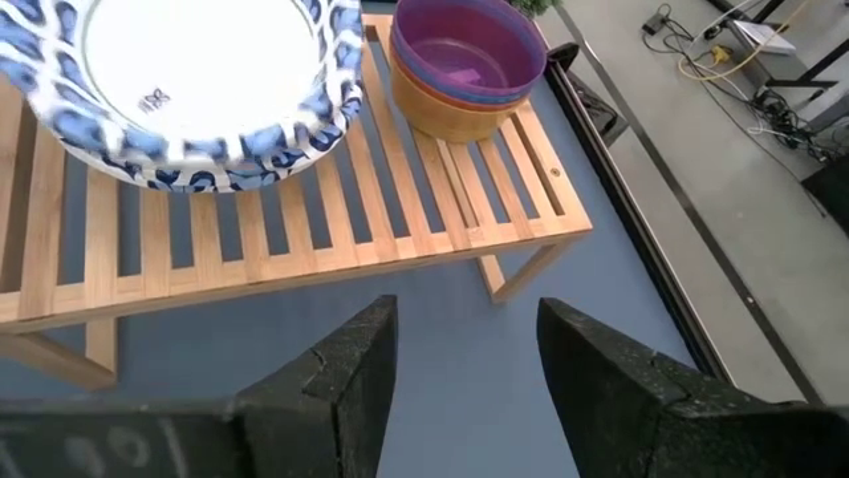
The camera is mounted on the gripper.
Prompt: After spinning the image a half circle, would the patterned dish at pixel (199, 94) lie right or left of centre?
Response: Right

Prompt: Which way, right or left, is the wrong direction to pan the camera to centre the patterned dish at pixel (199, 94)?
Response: Right

